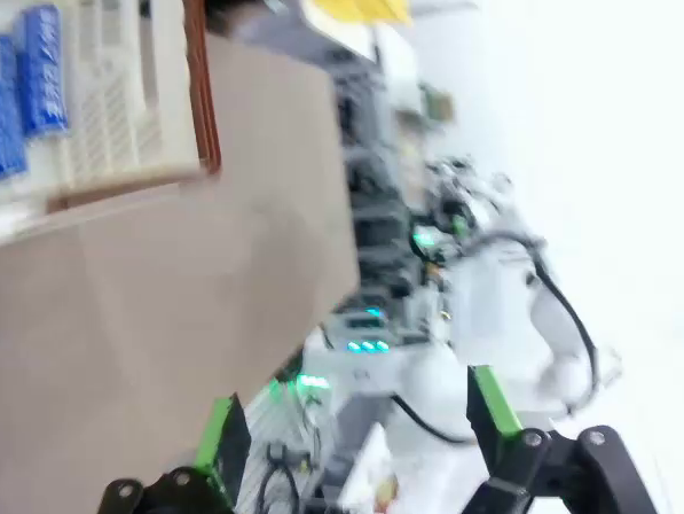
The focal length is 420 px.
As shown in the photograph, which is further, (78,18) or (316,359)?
(316,359)

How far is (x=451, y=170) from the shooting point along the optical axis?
2.847 meters

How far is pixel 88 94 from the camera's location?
30.5 cm

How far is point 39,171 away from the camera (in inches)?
12.60

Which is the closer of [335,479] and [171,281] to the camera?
[171,281]

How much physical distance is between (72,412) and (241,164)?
0.458 m

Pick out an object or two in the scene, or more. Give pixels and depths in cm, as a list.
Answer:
- Shopping basket (199, 86): 26.6 cm

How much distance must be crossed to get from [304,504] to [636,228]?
4.210 meters

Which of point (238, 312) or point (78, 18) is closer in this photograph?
point (78, 18)

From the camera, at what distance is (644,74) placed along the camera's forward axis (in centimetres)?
310.4

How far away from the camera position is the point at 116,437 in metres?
0.381

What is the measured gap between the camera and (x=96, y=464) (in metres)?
0.348

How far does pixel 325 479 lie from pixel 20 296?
1.072 m

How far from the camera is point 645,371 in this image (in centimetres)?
334.4

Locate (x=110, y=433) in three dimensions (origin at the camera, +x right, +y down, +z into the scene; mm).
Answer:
(-252, 190, 375)

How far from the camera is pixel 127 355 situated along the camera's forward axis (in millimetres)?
418

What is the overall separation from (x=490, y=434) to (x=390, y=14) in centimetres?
117.3

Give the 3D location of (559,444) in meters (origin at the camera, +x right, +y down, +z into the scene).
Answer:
(0.059, 0.051, 0.095)
